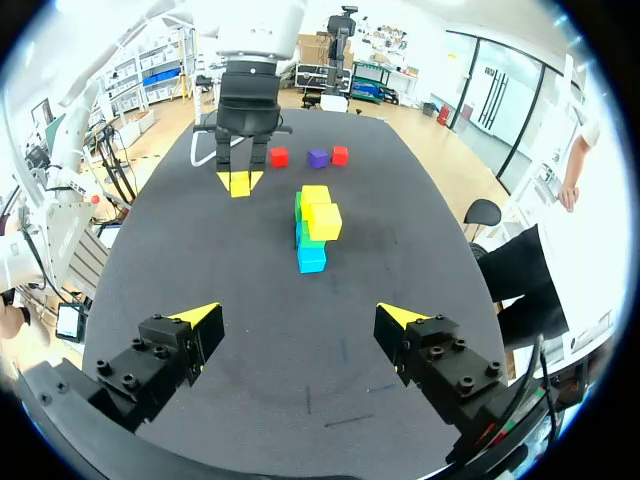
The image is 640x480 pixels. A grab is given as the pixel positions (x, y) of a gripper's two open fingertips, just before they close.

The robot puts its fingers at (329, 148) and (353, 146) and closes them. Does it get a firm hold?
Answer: No

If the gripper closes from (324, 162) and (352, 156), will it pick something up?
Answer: No

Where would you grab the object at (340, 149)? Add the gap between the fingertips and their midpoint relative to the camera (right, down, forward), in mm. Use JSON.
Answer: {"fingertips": [[327, 157], [350, 160]], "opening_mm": 52, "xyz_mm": [70, -161, 438]}

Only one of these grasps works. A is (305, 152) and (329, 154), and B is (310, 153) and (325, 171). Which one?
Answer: B

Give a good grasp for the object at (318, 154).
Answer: [[304, 159], [330, 162]]

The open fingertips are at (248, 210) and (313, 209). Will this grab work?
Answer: No

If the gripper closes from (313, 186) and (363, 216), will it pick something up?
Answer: No

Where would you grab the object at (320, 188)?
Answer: [[283, 222], [350, 222]]

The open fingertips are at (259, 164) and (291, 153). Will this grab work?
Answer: Yes

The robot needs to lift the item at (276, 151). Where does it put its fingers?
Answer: [[266, 160], [292, 160]]

